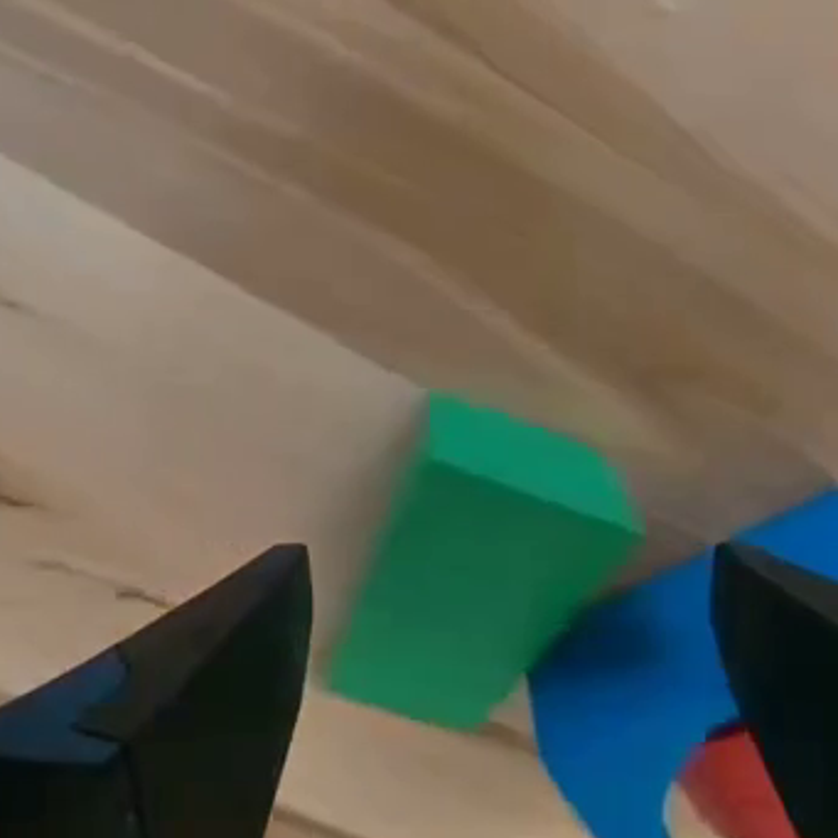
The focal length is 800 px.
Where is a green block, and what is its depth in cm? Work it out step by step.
Location: (514, 527)
Opposite edges: (380, 537), (575, 611)
Span in the image = √((575 - 380)² + (611 - 537)²) = 209 px
Physical span ≈ 3.3 cm
Depth = focal length × physical span / span in the image = 800 × 3.3 / 209 = 12.6 cm
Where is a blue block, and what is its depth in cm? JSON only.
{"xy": [630, 686], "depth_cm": 12.1}
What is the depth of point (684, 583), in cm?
13.2
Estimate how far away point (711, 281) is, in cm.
11.8
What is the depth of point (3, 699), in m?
0.147
